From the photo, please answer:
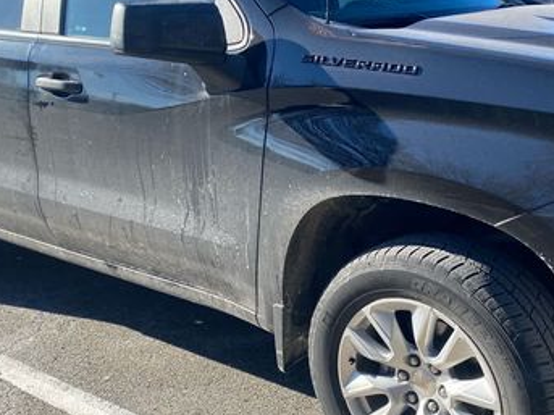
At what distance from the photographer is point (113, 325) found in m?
4.21

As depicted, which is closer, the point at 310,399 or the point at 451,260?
the point at 451,260

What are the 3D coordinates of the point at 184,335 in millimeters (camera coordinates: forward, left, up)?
(4068, 424, -591)

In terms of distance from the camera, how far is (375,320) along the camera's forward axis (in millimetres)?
2646

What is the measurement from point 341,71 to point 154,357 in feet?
5.89

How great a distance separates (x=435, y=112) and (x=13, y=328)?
8.58ft

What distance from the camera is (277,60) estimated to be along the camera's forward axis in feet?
9.13

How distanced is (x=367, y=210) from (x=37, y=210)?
1.68 metres

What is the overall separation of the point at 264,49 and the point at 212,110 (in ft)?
0.95

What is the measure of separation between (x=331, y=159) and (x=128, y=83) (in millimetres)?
973

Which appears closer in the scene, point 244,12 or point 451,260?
point 451,260

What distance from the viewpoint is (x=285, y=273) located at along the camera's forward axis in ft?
9.44

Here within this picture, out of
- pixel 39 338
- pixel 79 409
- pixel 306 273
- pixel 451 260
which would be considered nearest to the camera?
pixel 451 260

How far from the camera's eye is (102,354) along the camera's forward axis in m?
3.91

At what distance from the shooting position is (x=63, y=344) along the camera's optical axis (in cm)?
402

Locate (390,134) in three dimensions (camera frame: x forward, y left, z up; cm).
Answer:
(248, -32, 21)

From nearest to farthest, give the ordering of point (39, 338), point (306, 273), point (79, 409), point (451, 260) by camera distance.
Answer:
point (451, 260), point (306, 273), point (79, 409), point (39, 338)

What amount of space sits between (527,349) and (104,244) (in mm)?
1890

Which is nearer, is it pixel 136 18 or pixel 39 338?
pixel 136 18

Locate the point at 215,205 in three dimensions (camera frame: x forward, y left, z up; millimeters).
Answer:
(3039, 211, 5)

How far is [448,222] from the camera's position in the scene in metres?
2.63

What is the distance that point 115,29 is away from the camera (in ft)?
8.92

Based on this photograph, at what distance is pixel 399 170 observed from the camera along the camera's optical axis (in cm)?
246
